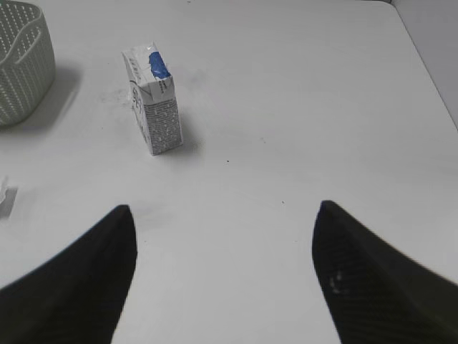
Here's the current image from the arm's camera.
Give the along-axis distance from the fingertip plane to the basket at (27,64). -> 314 mm
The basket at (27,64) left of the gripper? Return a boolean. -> true
